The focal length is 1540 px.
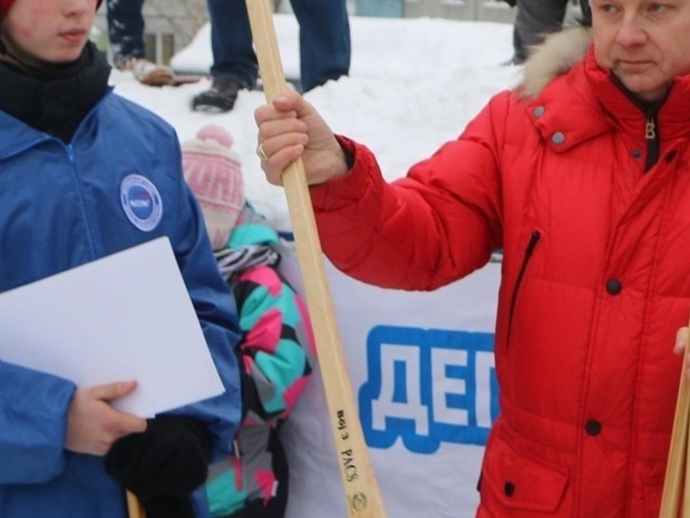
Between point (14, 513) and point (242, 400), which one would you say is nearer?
point (14, 513)

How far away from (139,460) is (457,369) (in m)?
1.65

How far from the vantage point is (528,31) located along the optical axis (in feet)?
19.9

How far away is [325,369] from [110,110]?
30.2 inches

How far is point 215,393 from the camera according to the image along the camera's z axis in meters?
2.59

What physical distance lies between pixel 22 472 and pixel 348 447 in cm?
58

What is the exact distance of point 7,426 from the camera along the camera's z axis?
98.3 inches

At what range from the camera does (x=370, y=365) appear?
4236mm

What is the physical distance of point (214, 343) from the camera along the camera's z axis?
9.21 ft

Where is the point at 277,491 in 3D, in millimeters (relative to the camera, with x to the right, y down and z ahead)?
(-191, 654, 4328)

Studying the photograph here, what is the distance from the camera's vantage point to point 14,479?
253 centimetres

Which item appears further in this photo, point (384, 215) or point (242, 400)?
point (242, 400)

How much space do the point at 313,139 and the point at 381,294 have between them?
184cm

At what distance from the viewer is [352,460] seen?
2.33 metres

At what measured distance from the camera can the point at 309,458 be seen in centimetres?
438

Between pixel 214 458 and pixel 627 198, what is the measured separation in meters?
0.89

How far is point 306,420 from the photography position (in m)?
4.37

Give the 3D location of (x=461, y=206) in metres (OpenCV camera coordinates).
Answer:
(0.19, -0.09, 2.59)

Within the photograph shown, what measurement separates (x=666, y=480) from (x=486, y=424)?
1735mm

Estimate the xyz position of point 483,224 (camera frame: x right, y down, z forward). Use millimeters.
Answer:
(236, -58, 2629)

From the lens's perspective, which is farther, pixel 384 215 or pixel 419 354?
pixel 419 354
